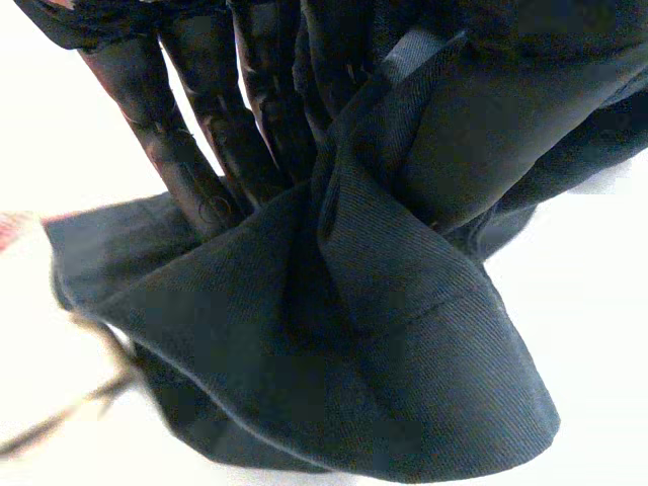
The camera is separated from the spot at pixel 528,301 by 21.6 cm.
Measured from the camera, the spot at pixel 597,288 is 22.4 cm away.
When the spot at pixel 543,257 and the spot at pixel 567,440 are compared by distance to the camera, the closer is the spot at pixel 567,440.
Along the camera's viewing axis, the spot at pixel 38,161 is 32.5 cm out.
